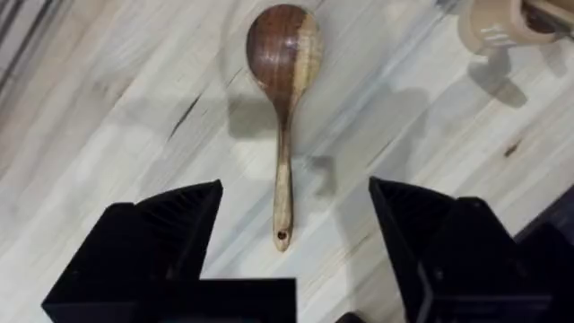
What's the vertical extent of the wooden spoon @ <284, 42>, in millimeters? Its top is 24 mm up.
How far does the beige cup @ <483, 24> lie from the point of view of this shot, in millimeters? About 284 mm.
